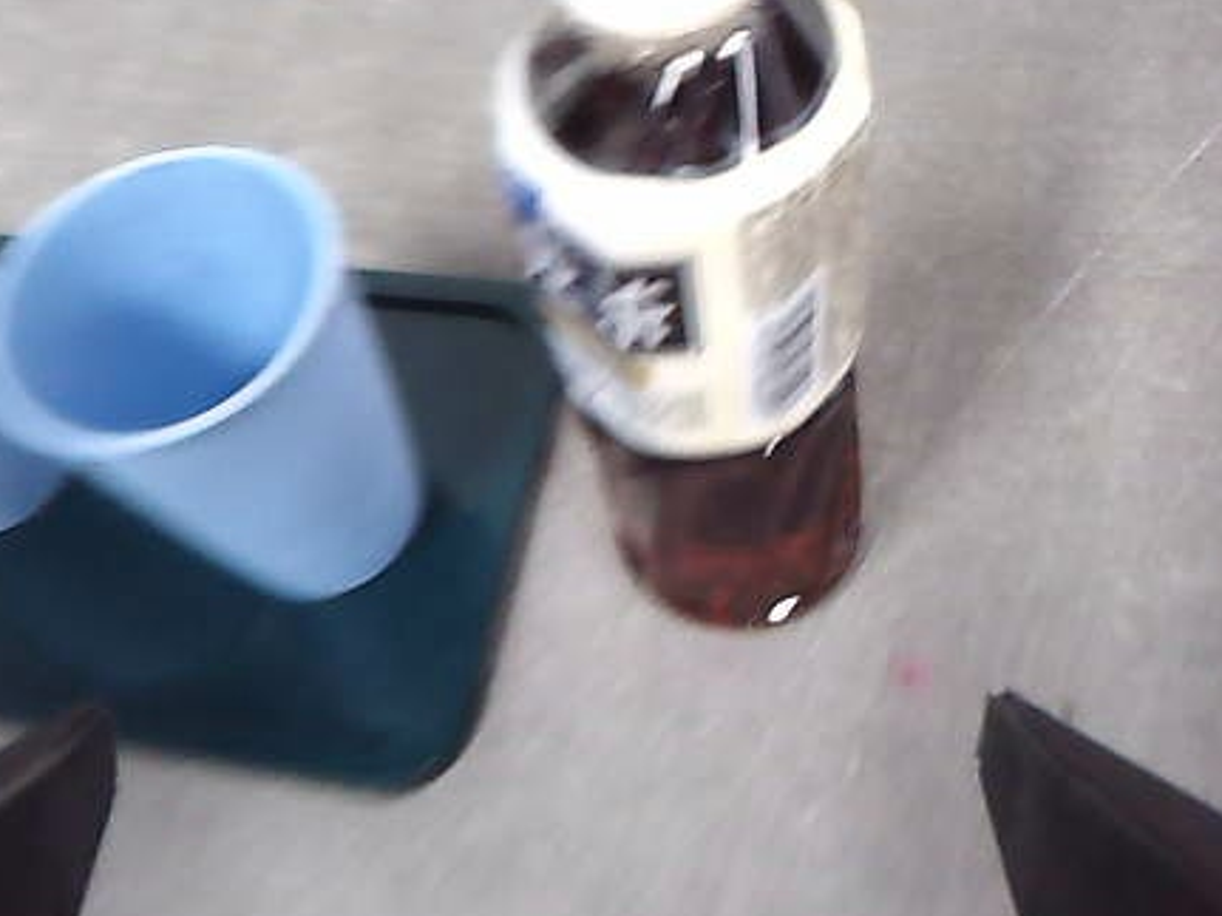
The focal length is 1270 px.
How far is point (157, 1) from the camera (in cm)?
50.5
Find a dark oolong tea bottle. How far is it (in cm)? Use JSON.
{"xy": [696, 293], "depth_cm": 20.6}
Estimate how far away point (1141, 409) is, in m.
0.344
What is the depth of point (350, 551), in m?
0.337
